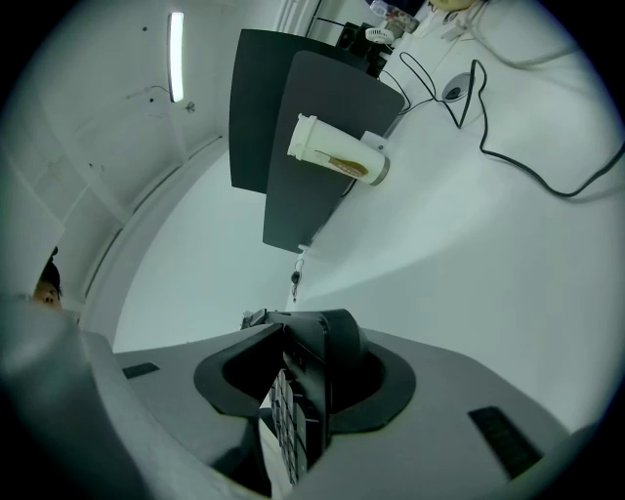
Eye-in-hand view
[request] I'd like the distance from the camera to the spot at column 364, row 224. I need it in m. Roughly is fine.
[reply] I'd estimate 0.30 metres.
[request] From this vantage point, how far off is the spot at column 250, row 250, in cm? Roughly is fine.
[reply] I'd say 159 centimetres.
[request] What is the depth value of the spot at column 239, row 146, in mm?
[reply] Approximately 466 millimetres.
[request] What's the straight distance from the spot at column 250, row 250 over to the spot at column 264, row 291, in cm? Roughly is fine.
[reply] Estimated: 49 centimetres.
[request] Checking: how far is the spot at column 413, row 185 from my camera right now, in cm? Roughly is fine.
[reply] It's roughly 18 centimetres from the lens.
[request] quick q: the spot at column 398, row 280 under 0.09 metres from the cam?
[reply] No.
